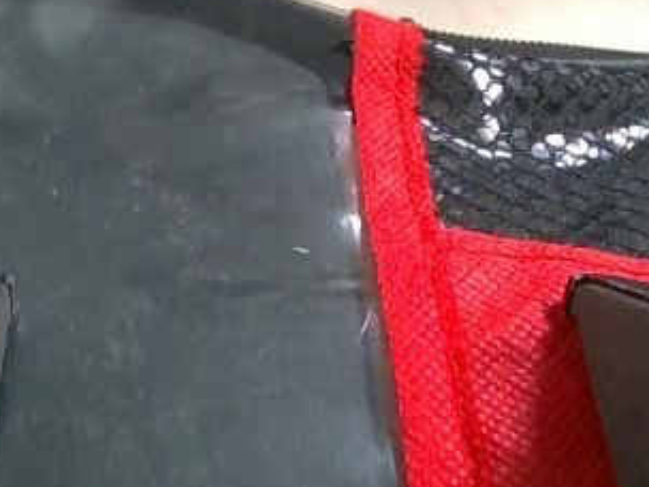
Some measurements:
<question>What distance separates the spot at (x=528, y=148) from the camera? No need to be exact.</question>
<answer>The camera is 131 millimetres from the spot at (x=528, y=148).</answer>
<question>Find the distance between the spot at (x=334, y=464) and the camera. No need to be exact.</question>
<answer>Approximately 102 millimetres.</answer>
<question>please estimate depth for the spot at (x=504, y=297)
No need to be exact.</question>
<answer>Looks like 115 millimetres.</answer>
<question>How far into the scene is the spot at (x=203, y=227), counting from the camera? No need to be exact.</question>
<answer>I'd estimate 121 millimetres.</answer>
<question>Give me the depth of the spot at (x=231, y=306). No need to be exact.</question>
<answer>113 millimetres or so.</answer>
<question>Estimate depth: the spot at (x=385, y=122). No need to be exact.</question>
<answer>Roughly 131 millimetres.</answer>
